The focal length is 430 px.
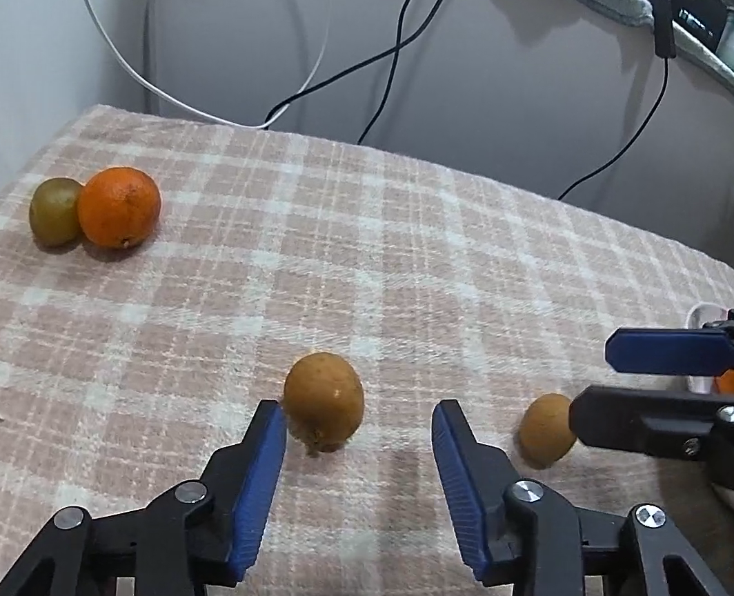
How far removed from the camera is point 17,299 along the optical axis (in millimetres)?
136

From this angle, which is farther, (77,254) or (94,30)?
(94,30)

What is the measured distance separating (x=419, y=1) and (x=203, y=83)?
0.222 metres

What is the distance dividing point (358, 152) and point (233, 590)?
24.5cm

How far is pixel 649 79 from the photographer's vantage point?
1.136 ft

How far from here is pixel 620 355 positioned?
149 mm

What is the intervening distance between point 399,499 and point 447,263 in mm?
123

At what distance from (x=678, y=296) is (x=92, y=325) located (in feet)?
1.244

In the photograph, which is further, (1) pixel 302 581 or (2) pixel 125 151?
(2) pixel 125 151

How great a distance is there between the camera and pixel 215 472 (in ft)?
0.271

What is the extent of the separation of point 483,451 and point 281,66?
1.259 feet

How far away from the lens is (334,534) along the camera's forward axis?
118 millimetres

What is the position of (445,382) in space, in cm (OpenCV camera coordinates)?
(3.2, 3.4, 16.8)

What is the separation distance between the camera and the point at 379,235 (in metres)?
0.216

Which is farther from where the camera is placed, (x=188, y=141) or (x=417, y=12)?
(x=417, y=12)

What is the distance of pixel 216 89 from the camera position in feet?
1.207

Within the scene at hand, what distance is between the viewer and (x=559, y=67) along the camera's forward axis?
1.159 feet

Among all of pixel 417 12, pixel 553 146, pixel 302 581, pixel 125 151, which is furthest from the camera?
pixel 553 146

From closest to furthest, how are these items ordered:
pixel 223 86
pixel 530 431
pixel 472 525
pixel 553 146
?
pixel 472 525
pixel 530 431
pixel 223 86
pixel 553 146

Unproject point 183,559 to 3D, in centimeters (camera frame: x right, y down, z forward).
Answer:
(-3.0, 4.4, 5.6)

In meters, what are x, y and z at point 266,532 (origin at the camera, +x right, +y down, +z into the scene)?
(-0.030, 0.072, 0.113)

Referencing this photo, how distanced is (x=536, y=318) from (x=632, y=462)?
0.297 feet

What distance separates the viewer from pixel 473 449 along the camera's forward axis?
3.69 inches
